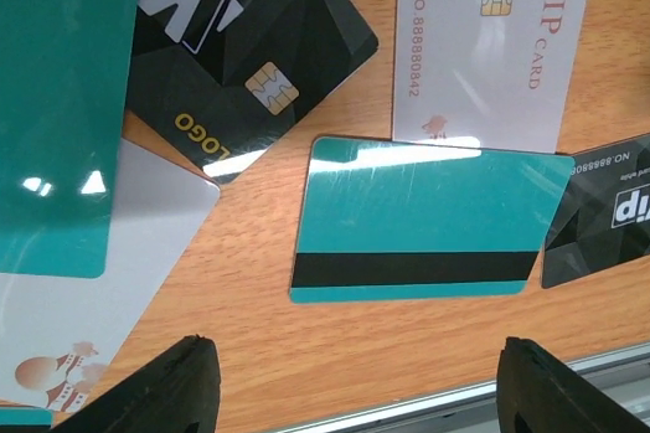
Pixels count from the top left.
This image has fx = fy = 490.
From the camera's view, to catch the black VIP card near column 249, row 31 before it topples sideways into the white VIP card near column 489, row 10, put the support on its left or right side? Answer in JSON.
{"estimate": "right"}

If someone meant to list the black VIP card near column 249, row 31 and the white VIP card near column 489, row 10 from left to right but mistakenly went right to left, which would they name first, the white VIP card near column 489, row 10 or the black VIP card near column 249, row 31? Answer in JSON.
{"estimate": "the white VIP card"}

